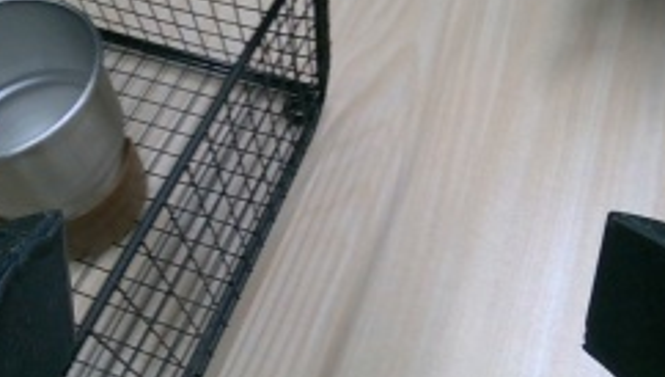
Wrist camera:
Measured from the camera, the surface at column 542, row 249 is 27.3 cm away.
Measured point to point, the surface at column 350, row 265 and the surface at column 221, row 125 are 10.2 cm apart.
The direct distance between the cup at column 12, row 103 and the surface at column 248, row 194 works out to 11.3 cm.
Of the two, the surface at column 531, row 127 and the cup at column 12, row 103, the one nearest the camera is the cup at column 12, row 103.
The depth of the surface at column 221, row 125 is 30.8 cm.
The surface at column 248, row 194 sits 28.4 cm from the camera.
